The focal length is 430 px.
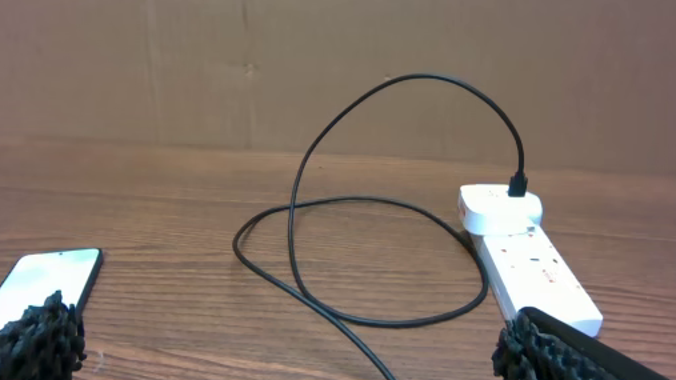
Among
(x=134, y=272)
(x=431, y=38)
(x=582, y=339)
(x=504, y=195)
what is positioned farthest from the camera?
(x=431, y=38)

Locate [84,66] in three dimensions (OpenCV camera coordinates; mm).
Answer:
(-378, -185, 605)

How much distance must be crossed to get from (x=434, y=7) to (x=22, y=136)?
0.663 metres

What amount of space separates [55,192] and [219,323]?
32.2cm

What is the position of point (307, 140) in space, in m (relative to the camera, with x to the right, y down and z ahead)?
(-0.046, -0.073, 0.634)

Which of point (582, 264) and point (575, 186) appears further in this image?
point (575, 186)

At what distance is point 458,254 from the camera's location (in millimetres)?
432

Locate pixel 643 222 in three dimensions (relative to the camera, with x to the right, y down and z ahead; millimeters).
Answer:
(333, 34, 503)

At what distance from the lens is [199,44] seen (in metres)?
0.581

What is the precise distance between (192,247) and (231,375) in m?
0.160

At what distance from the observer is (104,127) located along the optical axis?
2.123ft

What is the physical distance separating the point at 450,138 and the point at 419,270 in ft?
0.884

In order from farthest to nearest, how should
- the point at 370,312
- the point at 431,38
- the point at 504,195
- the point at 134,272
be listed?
the point at 431,38 > the point at 504,195 > the point at 134,272 > the point at 370,312

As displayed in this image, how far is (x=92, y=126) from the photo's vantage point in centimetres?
64.8

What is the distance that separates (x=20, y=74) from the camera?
2.024 ft

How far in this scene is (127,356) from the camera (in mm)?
304

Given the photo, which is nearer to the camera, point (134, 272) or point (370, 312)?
point (370, 312)

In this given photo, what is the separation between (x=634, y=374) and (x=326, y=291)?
316 millimetres

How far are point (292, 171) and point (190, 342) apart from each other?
0.985 ft

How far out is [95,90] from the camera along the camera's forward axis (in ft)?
2.035

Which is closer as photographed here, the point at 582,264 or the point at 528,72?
the point at 582,264

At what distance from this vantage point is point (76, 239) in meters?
0.425

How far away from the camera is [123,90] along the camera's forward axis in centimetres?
61.9
